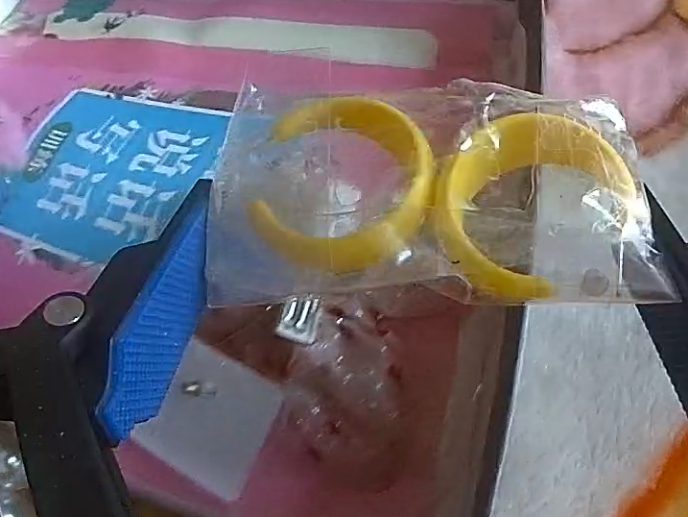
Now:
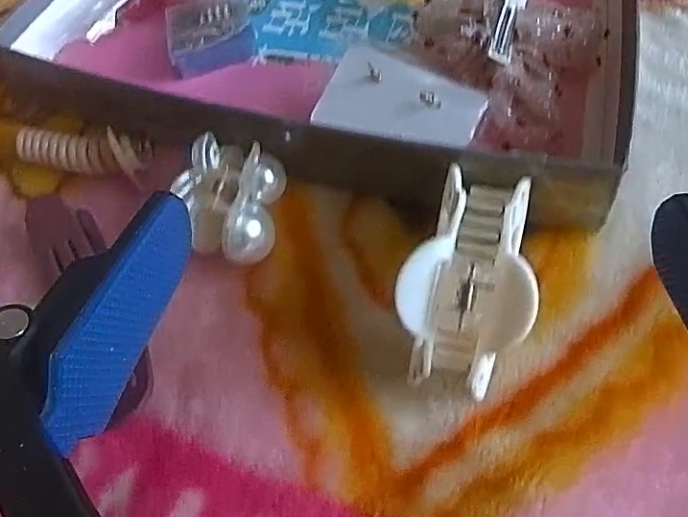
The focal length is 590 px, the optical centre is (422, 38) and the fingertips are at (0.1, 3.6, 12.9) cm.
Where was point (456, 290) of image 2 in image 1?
out of view
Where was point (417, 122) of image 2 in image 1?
[177, 426]
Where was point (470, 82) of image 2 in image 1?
[256, 363]
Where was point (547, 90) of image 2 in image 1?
[375, 380]
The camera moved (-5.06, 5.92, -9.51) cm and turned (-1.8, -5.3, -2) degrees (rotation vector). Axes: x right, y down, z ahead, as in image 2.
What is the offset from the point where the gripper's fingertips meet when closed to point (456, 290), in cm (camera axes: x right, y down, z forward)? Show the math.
Same point in image 1: out of view, so can't triangulate
Depth ≈ 15.4 cm
Right of the camera ≈ 1.0 cm
Down from the camera ≈ 7.1 cm
Offset = (right, down, depth) - fingertips = (1.0, 7.1, 15.4) - (0.1, 3.6, 12.9) = (0.9, 3.5, 2.5) cm
If I closed now, would that point be between the fingertips? no
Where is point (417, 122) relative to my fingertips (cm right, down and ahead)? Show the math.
Same point in image 1: (177, 426)
Lens distortion: too large to triangulate
Depth ≈ 22.6 cm
Right of the camera = (x - centre x) · depth / focal length = (417 - 422) · 22.6 / 590 = -0.2 cm
Down from the camera = (y - centre y) · depth / focal length = (122 - 38) · 22.6 / 590 = 3.2 cm
Offset = (right, down, depth) - fingertips = (-0.2, 3.2, 22.6) - (0.1, 3.6, 12.9) = (-0.3, -0.4, 9.7) cm
If I closed now, would that point be between the fingertips? no
